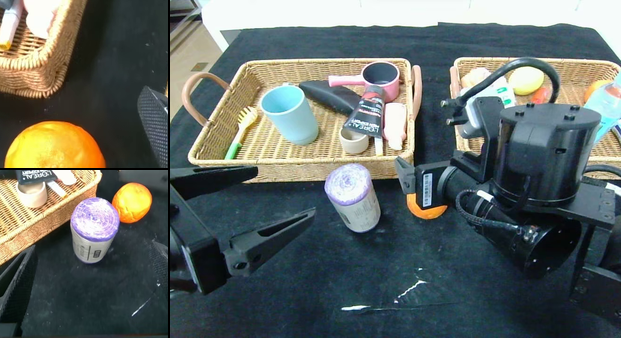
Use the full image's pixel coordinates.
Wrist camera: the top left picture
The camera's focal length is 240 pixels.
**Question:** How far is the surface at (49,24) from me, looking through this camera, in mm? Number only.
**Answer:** 240

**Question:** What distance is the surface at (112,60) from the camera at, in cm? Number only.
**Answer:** 25

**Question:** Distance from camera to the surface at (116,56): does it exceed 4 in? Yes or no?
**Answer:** yes

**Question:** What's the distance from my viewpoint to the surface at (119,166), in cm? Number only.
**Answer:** 21

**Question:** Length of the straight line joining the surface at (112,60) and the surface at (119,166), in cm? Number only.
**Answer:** 10

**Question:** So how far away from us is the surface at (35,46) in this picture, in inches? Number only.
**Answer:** 10

